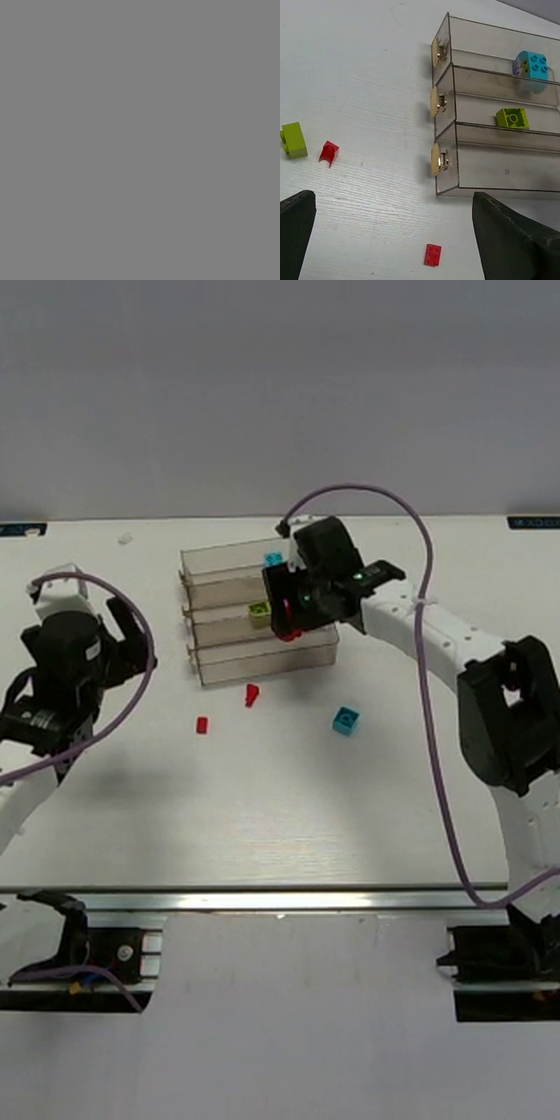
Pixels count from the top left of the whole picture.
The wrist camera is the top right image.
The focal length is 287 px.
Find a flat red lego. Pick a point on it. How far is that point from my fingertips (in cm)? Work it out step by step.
Where the fingertips would meet: pixel (392, 197), depth ~ 14.9 cm
Flat red lego: pixel (431, 255), depth ~ 34.4 cm
Ahead = object depth - fingertip depth = 34.4 - 14.9 = 19.5 cm
Right of the fingertips ~ 4.0 cm
Down from the fingertips ~ 9.2 cm
Total distance = sqrt(ahead**2 + right**2 + down**2) = sqrt(19.5**2 + 4.0**2 + 9.2**2) = 21.9 cm
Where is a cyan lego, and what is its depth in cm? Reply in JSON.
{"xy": [531, 64], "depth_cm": 42.6}
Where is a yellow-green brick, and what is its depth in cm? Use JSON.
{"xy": [293, 140], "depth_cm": 31.5}
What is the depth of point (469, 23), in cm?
39.4
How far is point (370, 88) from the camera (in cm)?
39.2
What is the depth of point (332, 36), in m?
0.40
